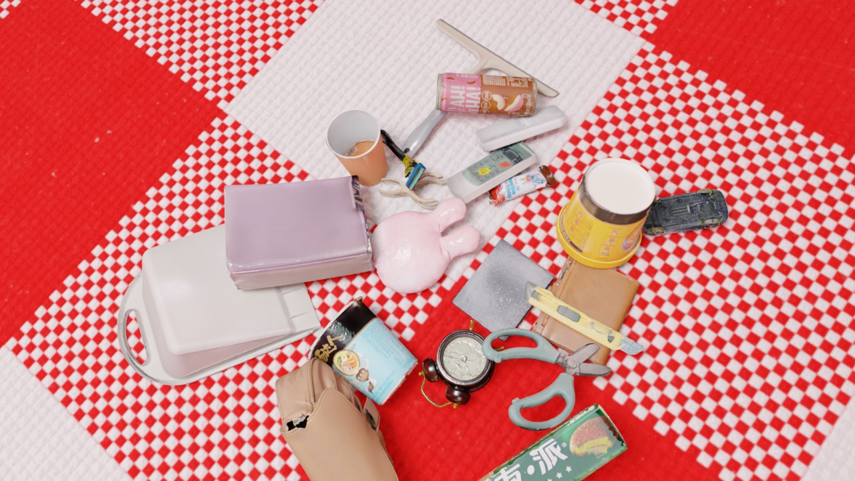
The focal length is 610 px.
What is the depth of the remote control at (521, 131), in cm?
93.8
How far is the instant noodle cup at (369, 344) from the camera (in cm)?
83.0
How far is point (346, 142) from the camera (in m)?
0.872
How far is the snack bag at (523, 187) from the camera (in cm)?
91.6
